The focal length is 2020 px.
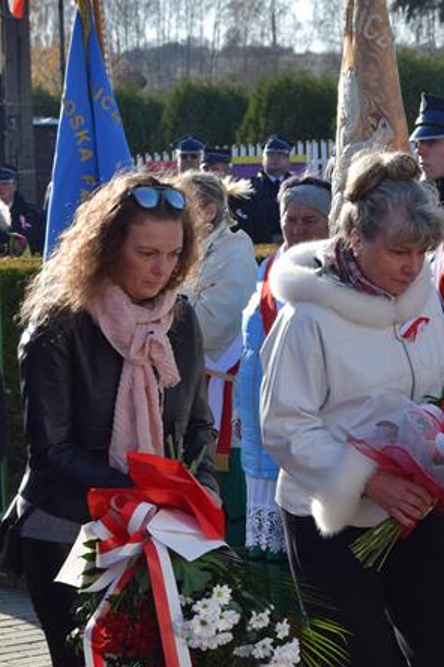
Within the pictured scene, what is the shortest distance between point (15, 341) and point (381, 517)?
5.06 meters

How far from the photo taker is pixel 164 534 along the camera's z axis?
4.95 meters

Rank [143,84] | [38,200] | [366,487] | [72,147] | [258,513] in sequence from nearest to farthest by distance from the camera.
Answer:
1. [366,487]
2. [258,513]
3. [72,147]
4. [38,200]
5. [143,84]

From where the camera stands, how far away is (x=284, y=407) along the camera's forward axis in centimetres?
536

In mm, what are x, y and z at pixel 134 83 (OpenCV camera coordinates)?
(-2064, -5859, 47690)

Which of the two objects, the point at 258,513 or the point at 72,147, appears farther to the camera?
the point at 72,147

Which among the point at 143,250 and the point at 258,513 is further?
the point at 258,513

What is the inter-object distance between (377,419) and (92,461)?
788mm

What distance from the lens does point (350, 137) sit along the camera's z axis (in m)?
9.11

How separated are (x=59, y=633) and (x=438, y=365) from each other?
1.30 metres

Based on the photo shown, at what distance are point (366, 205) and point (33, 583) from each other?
146 cm

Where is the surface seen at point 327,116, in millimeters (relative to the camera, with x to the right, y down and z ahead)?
(2016, -4131, 38805)

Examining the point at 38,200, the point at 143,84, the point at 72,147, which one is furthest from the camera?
the point at 143,84

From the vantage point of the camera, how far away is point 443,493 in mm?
5135

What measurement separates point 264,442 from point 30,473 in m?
0.70

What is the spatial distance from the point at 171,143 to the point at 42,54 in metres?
24.1

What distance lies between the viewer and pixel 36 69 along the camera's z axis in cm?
6114

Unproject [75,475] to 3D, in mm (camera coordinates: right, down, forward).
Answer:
(-395, 383, 5435)

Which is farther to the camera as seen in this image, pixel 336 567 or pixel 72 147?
pixel 72 147

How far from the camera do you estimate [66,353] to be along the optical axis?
553 centimetres

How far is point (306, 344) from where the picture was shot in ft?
17.5

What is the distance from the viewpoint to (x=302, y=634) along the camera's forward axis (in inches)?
198

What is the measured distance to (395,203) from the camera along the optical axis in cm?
524
